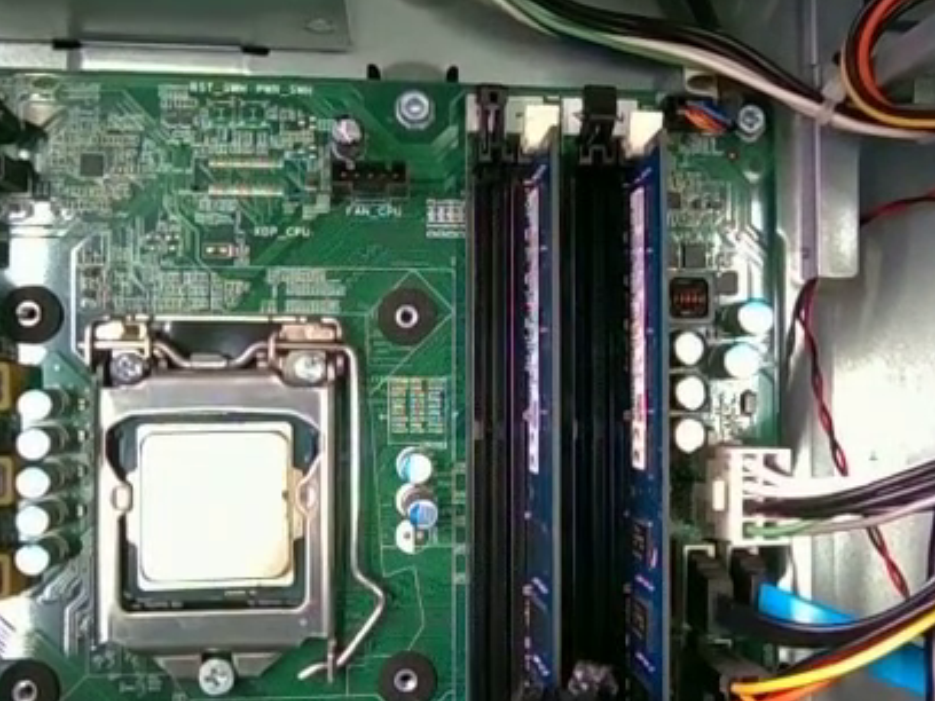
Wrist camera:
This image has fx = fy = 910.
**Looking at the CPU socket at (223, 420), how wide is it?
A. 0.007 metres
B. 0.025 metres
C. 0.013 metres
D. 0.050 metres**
D

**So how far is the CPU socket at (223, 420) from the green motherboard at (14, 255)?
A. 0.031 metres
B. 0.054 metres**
B

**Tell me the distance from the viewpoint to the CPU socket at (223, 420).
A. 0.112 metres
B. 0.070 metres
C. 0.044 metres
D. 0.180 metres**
D

